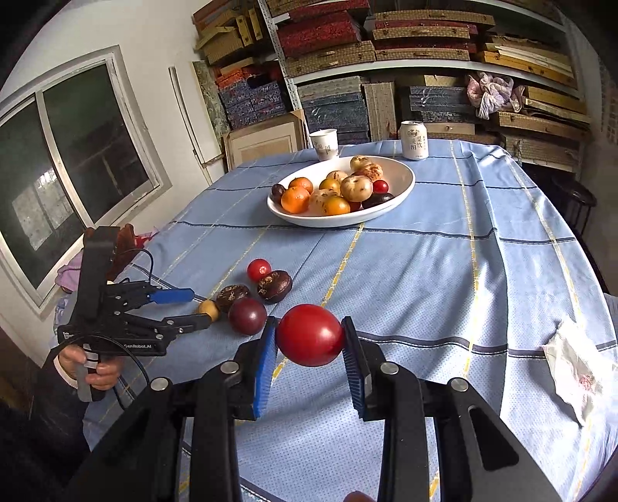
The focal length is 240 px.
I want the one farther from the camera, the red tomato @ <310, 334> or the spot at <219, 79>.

spot at <219, 79>

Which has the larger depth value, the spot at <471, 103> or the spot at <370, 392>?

spot at <471, 103>

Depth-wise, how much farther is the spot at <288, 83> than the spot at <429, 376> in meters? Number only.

1.022

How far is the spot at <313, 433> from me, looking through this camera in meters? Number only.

0.141

